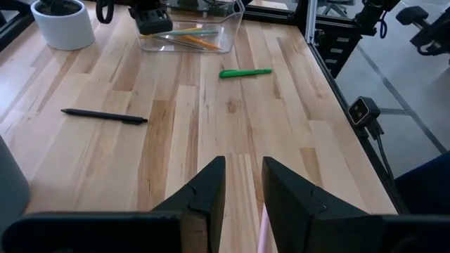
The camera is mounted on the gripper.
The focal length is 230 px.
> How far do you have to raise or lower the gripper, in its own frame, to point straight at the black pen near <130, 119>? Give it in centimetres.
6.6 centimetres down
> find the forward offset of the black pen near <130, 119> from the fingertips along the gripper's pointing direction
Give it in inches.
11.0 inches
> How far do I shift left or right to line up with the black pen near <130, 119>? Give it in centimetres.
17.9 centimetres left
